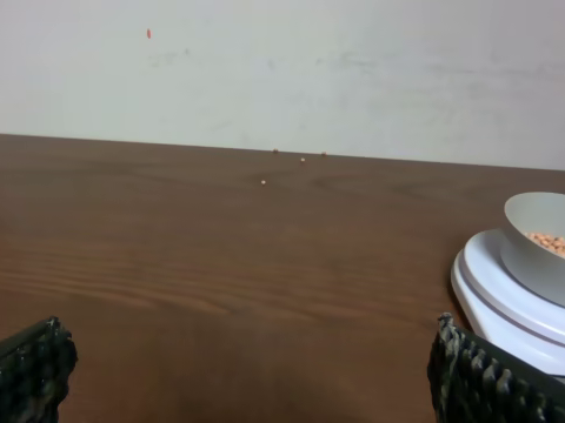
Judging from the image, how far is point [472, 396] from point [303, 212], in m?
0.385 metres

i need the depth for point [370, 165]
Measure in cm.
59.7 centimetres

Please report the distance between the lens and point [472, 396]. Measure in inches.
3.3 inches

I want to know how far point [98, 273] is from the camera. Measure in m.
0.348 metres

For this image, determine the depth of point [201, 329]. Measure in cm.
30.2 centimetres

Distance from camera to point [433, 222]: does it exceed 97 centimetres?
no

